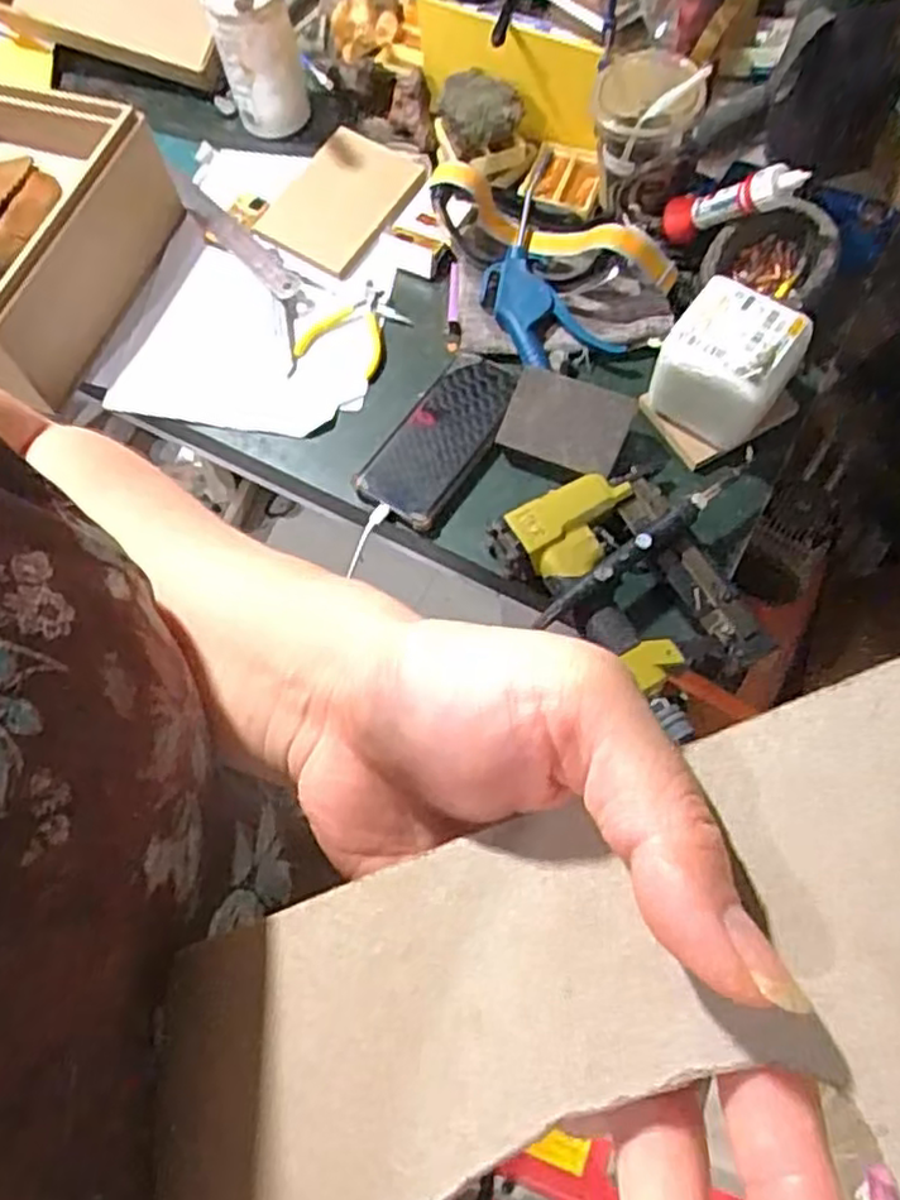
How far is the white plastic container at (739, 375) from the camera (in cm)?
65.0
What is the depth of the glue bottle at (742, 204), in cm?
68.6
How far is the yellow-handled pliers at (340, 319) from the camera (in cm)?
76.1
